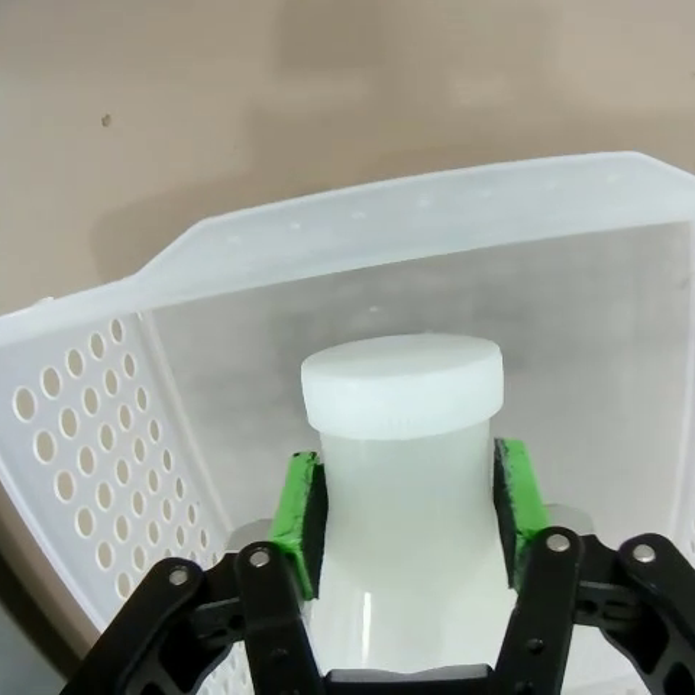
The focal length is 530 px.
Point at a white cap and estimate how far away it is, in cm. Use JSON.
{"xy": [396, 387], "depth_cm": 11.9}
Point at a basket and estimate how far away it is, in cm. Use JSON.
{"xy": [682, 343], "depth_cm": 16.9}
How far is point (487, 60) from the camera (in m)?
0.134
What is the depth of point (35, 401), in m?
0.108
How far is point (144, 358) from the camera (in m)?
0.161
